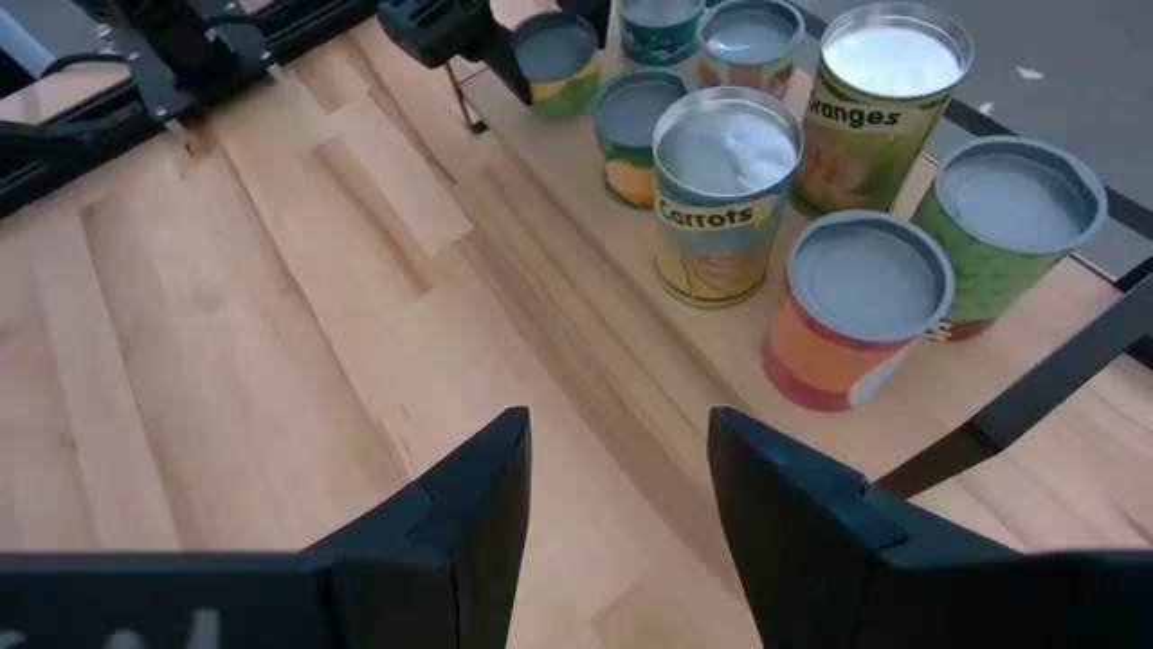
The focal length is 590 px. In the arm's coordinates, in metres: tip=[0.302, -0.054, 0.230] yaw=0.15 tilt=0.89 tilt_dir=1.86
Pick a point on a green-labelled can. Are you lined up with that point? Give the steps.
Green-labelled can: at (1015, 208)
Going straight down, the gripper lands at: (665, 585)
Error right in the image ≈ 0.166 m
Error up in the image ≈ 0.137 m
Image right, in the arm's axes = (cos(yaw), sin(yaw)) = (cos(0.15), sin(0.15)) = (0.989, 0.149)
Image up, in the arm's axes = (-sin(yaw), cos(yaw)) = (-0.149, 0.989)
Move = error right * image right + error up * image up = 0.166 * (0.989, 0.149) + 0.137 * (-0.149, 0.989) = (0.144, 0.160) m
Goal = tip + move = (0.302, -0.054) + (0.144, 0.160) = (0.446, 0.106) m
Length of the move = sqrt(0.144^2 + 0.160^2) = 0.215 m
Lined up (within 0.02 m)? 0.215 >= 0.02, so no
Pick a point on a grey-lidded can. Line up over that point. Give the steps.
Grey-lidded can: at (894, 63)
Going straight down, the gripper lands at: (665, 585)
Error right in the image ≈ 0.128 m
Error up in the image ≈ 0.214 m
Image right, in the arm's axes = (cos(yaw), sin(yaw)) = (cos(0.15), sin(0.15)) = (0.989, 0.149)
Image up, in the arm's axes = (-sin(yaw), cos(yaw)) = (-0.149, 0.989)
Move = error right * image right + error up * image up = 0.128 * (0.989, 0.149) + 0.214 * (-0.149, 0.989) = (0.095, 0.231) m
Goal = tip + move = (0.302, -0.054) + (0.095, 0.231) = (0.397, 0.177) m
Length of the move = sqrt(0.095^2 + 0.231^2) = 0.250 m
Already lined up (within 0.02 m)? 0.250 >= 0.02, so no
